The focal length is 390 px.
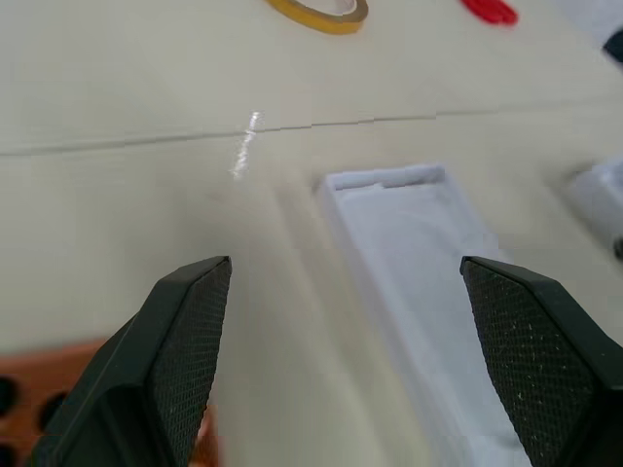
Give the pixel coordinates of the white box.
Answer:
[420,264]

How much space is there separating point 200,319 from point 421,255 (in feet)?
0.568

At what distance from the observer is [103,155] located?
19.2 centimetres

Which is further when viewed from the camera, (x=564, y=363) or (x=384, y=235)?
(x=384, y=235)

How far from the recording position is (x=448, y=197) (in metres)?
0.265

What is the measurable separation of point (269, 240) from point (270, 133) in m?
0.079

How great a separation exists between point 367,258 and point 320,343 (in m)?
0.055

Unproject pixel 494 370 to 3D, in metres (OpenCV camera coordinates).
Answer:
(0.041, 0.030, 0.085)

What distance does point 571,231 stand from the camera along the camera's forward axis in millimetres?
297

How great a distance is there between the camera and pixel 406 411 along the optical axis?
6.88 inches

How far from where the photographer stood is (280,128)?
24.6 centimetres

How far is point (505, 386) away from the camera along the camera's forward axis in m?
0.081

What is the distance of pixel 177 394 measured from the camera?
0.066m

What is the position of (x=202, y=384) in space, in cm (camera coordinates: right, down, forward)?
(-2.3, 3.1, 8.0)

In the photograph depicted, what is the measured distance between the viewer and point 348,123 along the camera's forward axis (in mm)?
272

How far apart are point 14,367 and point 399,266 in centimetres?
17.6

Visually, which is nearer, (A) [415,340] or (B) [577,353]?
(B) [577,353]

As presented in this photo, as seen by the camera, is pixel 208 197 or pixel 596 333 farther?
pixel 208 197
